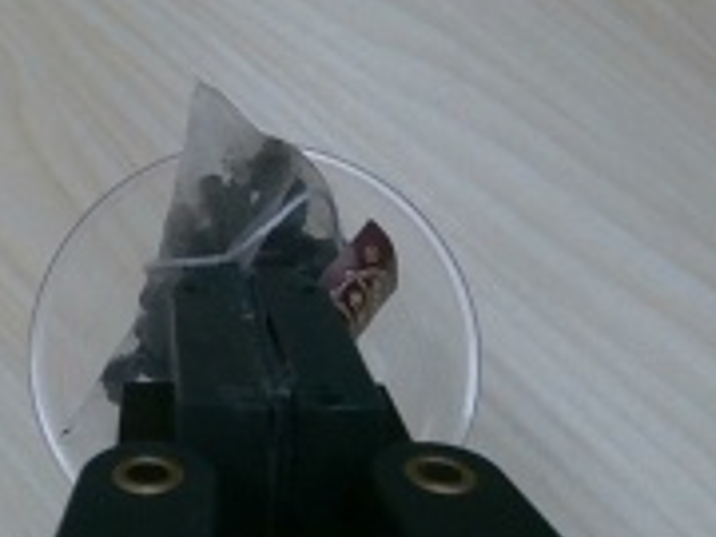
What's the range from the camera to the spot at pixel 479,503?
Roughly 73 millimetres.
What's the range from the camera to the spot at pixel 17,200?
Roughly 238 millimetres.
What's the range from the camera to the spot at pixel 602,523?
Roughly 226 millimetres.
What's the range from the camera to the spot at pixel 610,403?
Roughly 237 millimetres.
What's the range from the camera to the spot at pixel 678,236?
Roughly 256 millimetres.
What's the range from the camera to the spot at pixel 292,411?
Roughly 83 millimetres.
